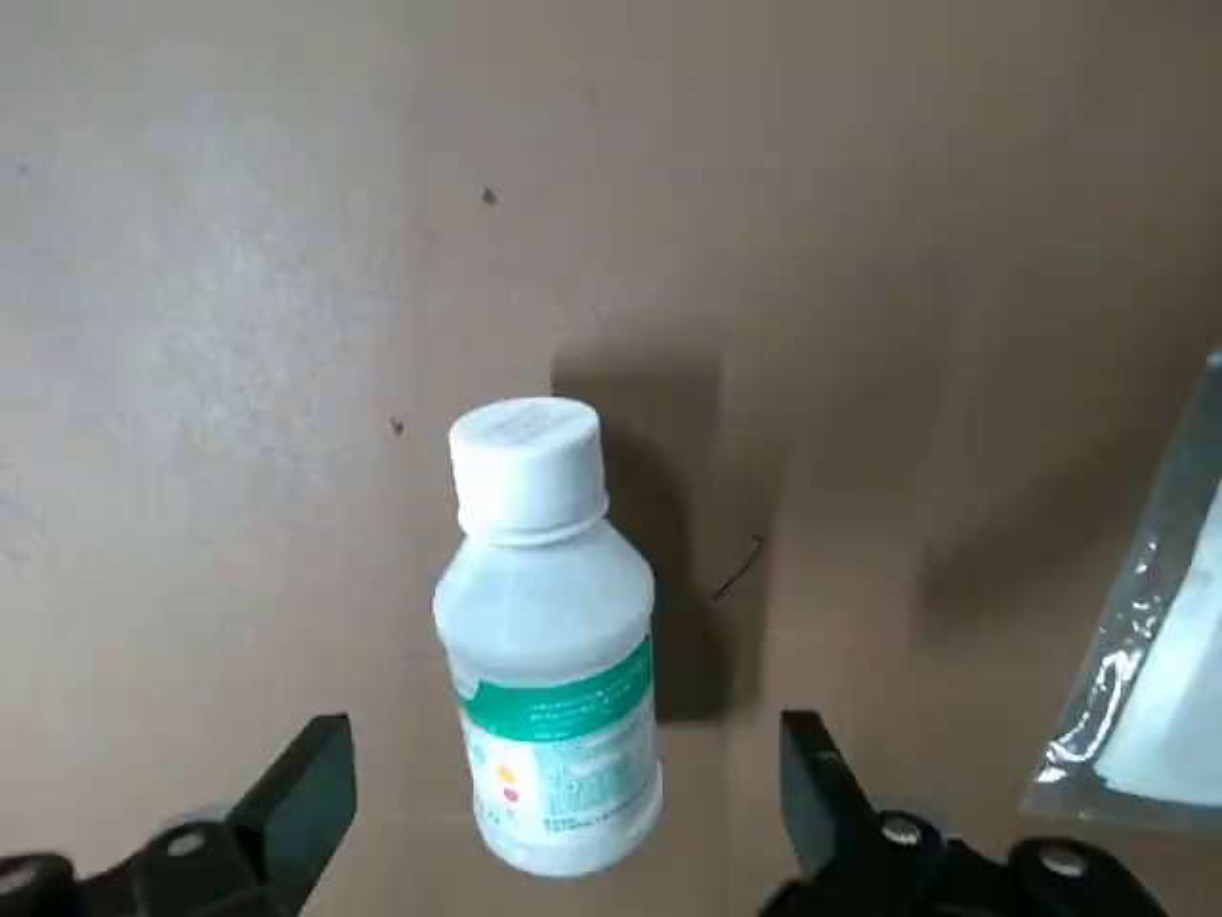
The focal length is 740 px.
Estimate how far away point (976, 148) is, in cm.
12.8
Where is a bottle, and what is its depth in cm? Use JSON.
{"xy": [545, 593], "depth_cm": 13.7}
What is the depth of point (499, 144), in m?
0.139
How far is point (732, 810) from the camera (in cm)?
20.4
